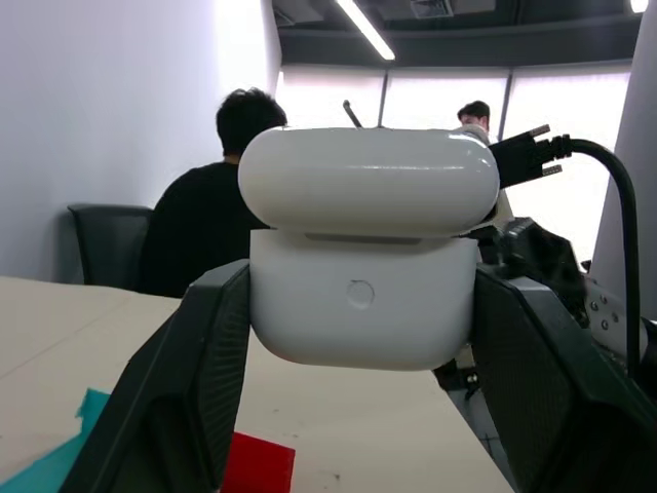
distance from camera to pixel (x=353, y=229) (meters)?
Approx. 0.08 m.
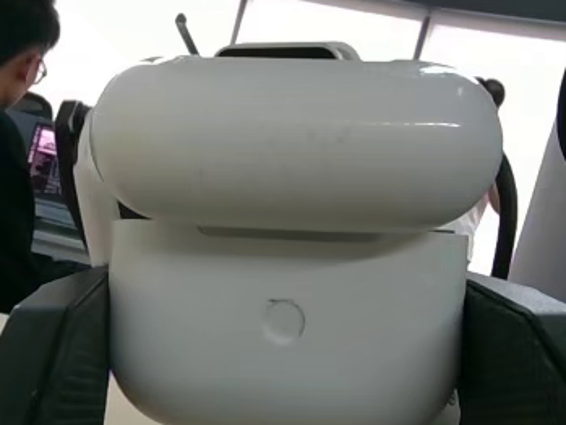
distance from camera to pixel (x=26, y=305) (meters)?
Approx. 0.08 m.
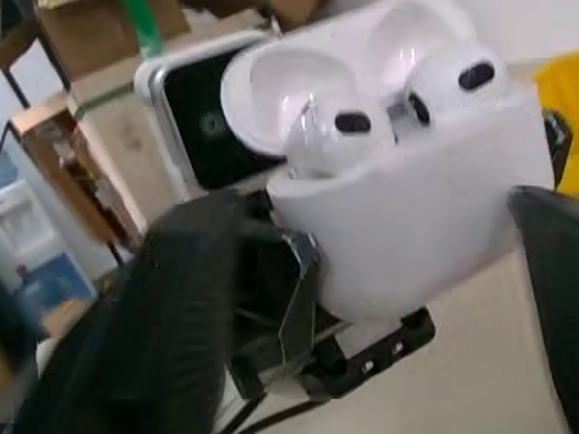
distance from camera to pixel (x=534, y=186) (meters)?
Approx. 0.10 m.
